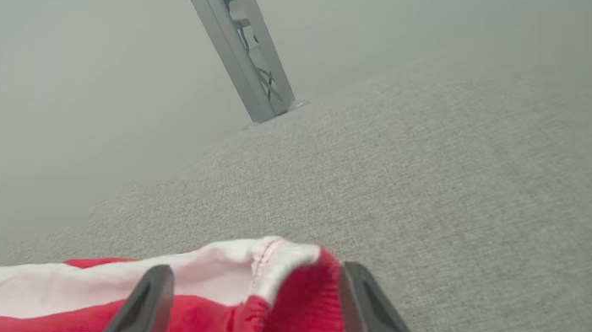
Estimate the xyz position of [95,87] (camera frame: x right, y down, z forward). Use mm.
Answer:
(-285, -112, 586)

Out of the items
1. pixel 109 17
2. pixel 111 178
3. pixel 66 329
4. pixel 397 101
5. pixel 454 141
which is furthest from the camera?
pixel 111 178

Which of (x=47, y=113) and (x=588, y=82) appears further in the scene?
(x=47, y=113)

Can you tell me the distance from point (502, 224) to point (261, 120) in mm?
509

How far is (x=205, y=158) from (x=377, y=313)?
23.7cm

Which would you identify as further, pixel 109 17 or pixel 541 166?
pixel 109 17

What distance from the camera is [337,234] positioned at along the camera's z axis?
181 mm

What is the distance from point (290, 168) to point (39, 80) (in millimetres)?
500

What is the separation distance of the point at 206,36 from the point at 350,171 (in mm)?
421

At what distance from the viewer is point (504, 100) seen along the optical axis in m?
0.224

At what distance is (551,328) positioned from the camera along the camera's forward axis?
120mm

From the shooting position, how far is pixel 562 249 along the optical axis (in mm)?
141

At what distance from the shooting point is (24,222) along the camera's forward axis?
26.61 inches

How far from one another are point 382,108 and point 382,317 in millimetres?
193

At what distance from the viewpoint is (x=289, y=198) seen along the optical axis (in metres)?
0.217

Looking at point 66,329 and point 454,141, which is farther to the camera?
point 454,141

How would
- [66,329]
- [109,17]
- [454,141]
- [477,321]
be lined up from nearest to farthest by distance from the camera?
[477,321], [66,329], [454,141], [109,17]

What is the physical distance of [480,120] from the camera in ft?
0.711

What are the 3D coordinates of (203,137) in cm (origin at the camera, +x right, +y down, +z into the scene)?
(-14.3, -4.3, 63.7)

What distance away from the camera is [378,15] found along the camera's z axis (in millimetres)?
581

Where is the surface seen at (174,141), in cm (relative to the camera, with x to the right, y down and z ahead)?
(-18.8, -3.8, 63.9)

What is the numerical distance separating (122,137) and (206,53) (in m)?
0.183

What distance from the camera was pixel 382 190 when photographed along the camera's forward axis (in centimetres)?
19.5
